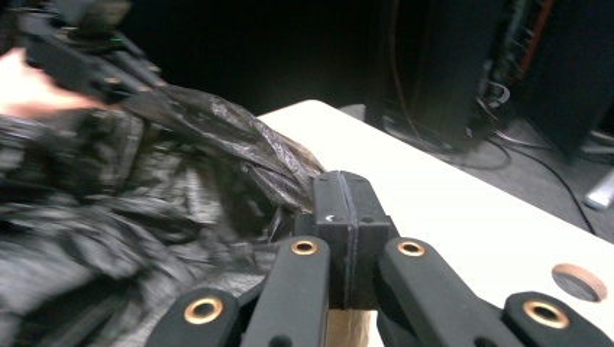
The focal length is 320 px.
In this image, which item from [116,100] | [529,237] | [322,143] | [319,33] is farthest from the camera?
[319,33]

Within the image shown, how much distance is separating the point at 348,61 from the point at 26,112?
145.7cm

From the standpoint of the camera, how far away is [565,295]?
1.020 feet

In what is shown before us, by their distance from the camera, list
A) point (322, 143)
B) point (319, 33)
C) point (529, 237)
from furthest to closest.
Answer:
point (319, 33) → point (322, 143) → point (529, 237)

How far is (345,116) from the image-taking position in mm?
641

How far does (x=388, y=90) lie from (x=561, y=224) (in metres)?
1.373

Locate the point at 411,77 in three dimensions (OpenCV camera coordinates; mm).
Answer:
(525, -479, 1562)

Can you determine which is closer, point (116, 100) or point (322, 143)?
point (116, 100)

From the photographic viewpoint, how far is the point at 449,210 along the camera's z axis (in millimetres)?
415

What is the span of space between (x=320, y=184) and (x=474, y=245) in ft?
1.084

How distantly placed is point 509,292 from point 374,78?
1.422m

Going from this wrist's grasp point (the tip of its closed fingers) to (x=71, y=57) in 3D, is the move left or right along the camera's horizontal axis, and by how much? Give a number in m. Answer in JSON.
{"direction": "left", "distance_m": 0.175}

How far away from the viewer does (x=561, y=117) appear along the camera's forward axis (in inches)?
58.12

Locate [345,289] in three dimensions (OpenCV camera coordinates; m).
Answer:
(0.010, 0.031, 0.083)

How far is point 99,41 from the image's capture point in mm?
251

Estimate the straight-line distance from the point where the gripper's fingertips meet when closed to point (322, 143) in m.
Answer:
0.451

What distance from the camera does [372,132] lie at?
1.931 feet

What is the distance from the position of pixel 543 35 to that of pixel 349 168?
5.607 ft

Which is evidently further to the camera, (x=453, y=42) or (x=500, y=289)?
(x=453, y=42)

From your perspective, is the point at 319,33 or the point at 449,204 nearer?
the point at 449,204

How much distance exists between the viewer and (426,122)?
1651 mm

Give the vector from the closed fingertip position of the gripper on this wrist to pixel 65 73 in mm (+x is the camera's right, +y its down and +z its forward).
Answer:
(-181, -78, 111)

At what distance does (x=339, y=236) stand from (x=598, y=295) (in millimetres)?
379

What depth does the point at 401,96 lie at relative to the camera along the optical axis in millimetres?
1644

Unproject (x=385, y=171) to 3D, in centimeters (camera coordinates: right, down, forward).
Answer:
(12.3, -0.3, 48.7)

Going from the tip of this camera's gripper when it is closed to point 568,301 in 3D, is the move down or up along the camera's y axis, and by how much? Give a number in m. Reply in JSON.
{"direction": "down", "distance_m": 0.119}

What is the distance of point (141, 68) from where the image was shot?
26.5cm
